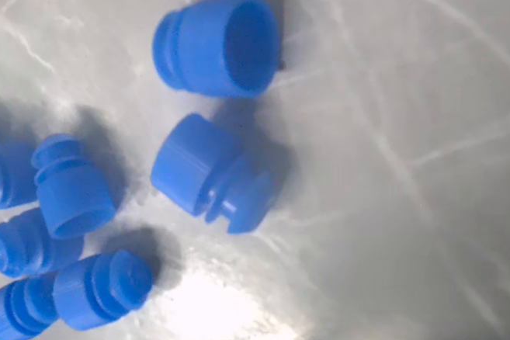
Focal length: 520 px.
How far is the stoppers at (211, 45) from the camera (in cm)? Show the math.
True size ≈ 2.2 cm
Opposite edges: (151, 45), (281, 45)
Apparent size = 281 − 151 = 130 px
Distance from the camera = focal length × true size ÷ apparent size = 520 × 2.2 ÷ 130 = 8.8 cm
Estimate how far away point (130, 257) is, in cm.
11.5
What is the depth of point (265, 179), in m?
0.094
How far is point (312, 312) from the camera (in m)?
0.099
